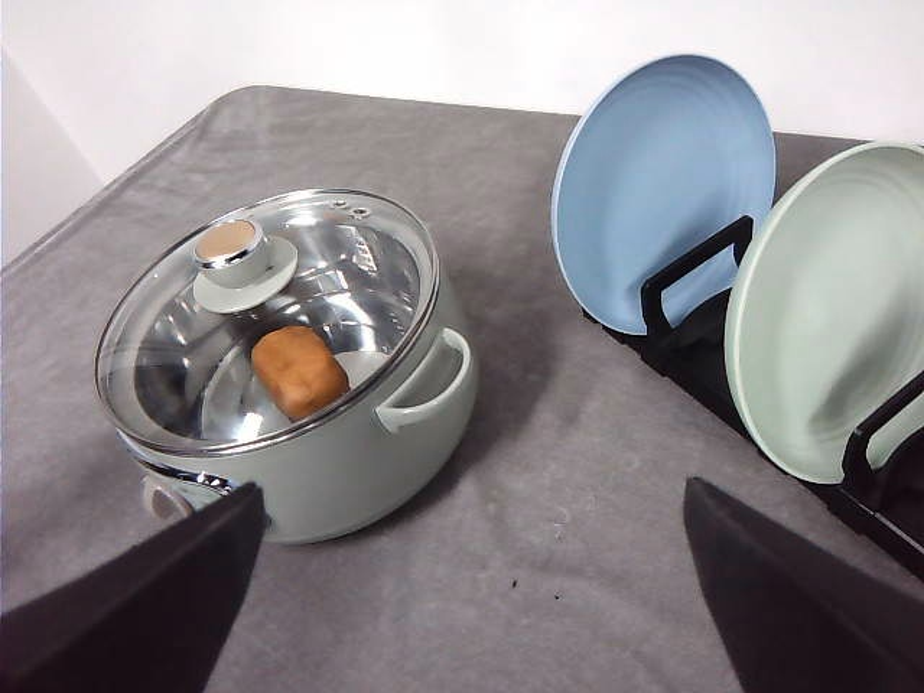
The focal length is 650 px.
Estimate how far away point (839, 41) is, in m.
0.593
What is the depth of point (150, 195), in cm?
85.4
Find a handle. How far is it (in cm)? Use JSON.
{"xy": [396, 417], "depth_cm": 38.3}
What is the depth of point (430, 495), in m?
0.475
